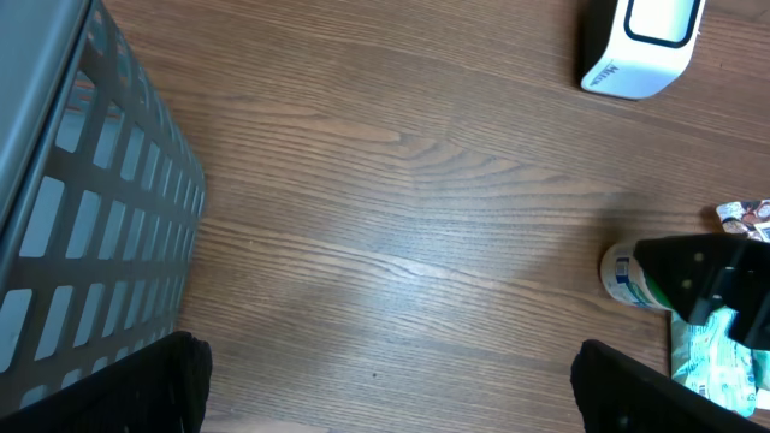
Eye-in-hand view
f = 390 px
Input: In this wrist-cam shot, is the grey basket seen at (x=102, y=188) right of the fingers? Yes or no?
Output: No.
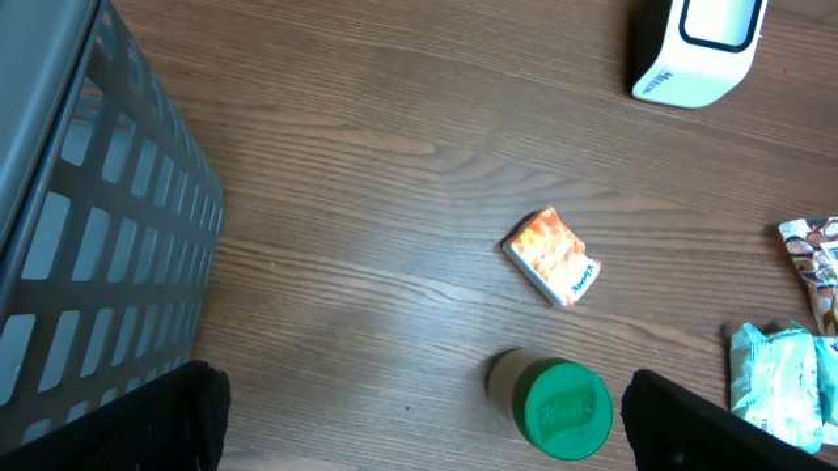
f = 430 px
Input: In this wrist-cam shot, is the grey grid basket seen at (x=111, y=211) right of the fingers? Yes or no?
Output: No.
